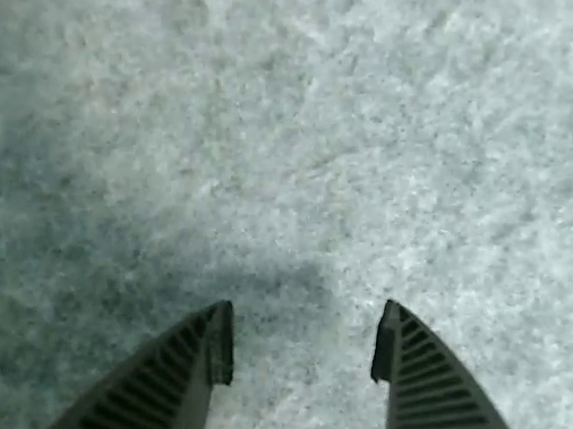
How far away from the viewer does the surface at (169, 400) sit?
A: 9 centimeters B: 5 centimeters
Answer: A
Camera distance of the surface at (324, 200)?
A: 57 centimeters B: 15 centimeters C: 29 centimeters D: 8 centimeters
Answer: B
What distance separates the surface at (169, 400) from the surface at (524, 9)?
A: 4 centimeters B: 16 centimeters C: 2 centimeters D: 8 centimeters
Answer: B
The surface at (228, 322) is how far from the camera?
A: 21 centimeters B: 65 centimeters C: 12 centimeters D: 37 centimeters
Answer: C
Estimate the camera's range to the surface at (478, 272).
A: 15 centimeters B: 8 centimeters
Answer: A
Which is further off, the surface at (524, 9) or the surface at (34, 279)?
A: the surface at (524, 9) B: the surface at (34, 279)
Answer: A
